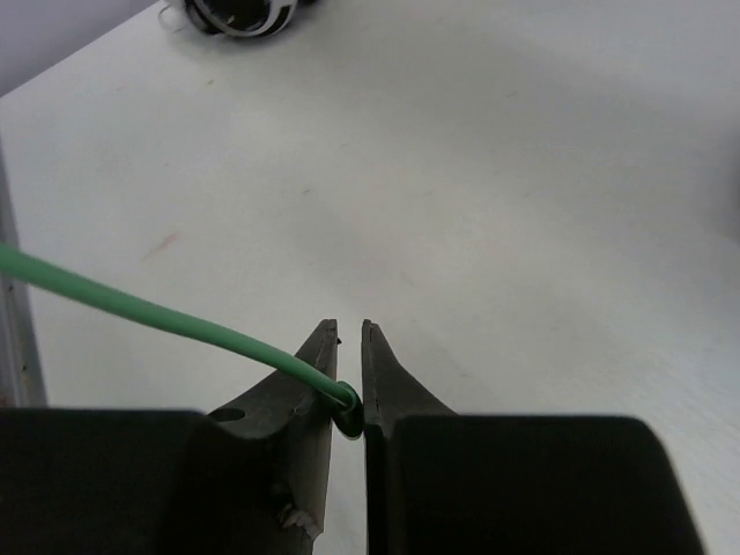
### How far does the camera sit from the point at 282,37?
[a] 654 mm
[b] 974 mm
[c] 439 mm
c

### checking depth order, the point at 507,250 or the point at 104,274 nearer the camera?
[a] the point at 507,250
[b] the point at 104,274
a

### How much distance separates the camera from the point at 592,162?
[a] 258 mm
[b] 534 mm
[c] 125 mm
a

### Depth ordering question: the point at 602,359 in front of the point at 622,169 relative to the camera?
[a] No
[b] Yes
b

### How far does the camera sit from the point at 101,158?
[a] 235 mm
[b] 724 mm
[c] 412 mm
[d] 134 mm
c

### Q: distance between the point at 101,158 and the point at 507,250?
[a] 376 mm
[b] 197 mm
a

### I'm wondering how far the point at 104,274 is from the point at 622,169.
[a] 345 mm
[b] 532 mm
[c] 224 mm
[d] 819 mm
a

